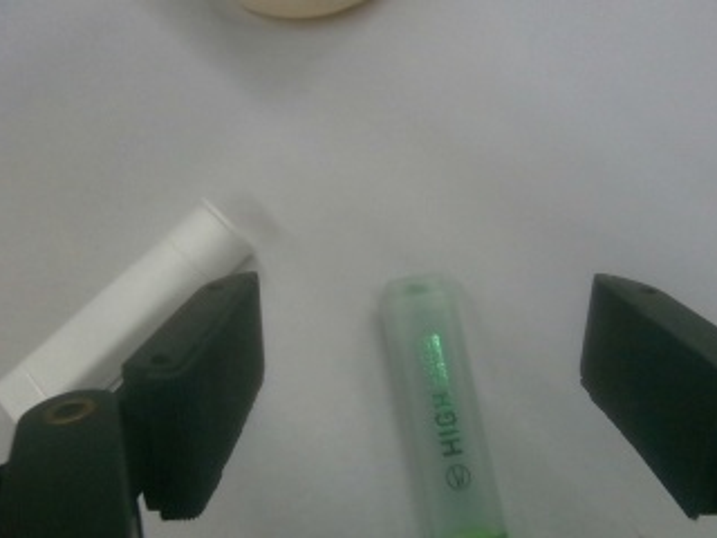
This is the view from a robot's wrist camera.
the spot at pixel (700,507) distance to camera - 7.0 cm.
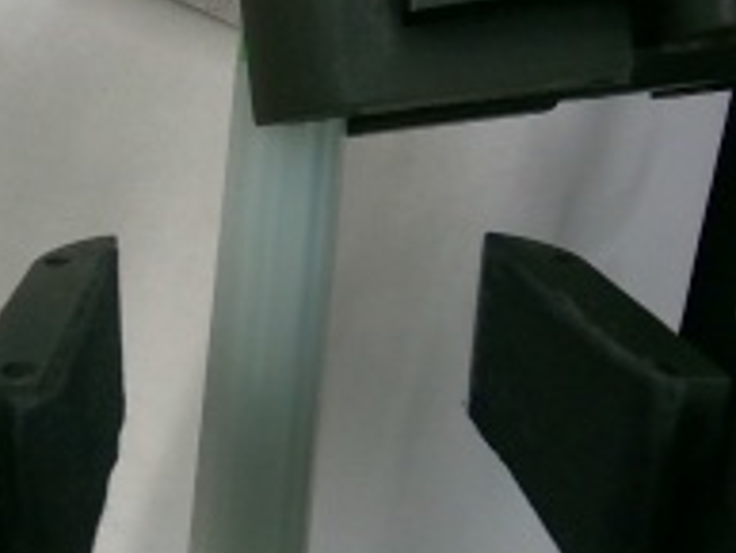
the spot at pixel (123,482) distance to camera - 17.6 cm.
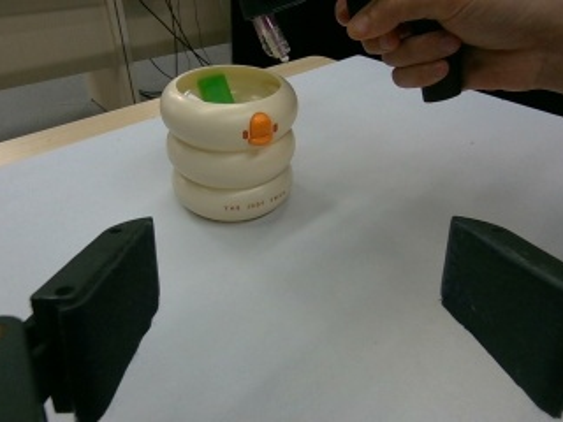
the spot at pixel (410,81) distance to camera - 24.8 cm.
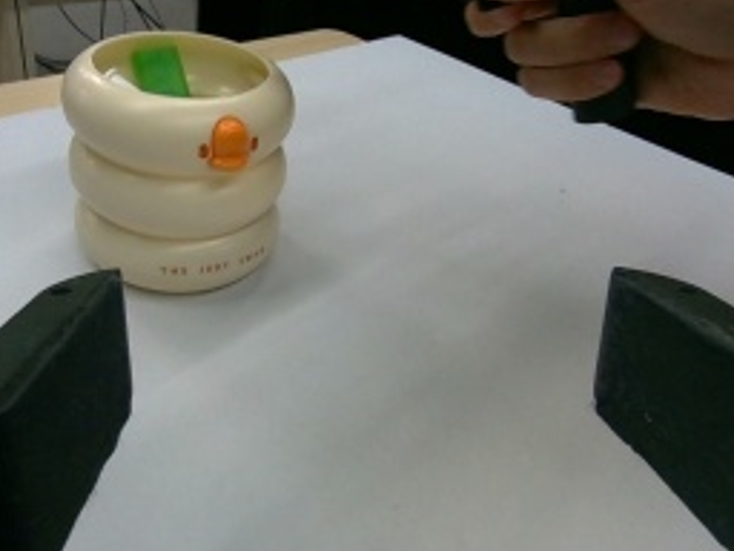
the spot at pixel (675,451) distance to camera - 8.6 cm.
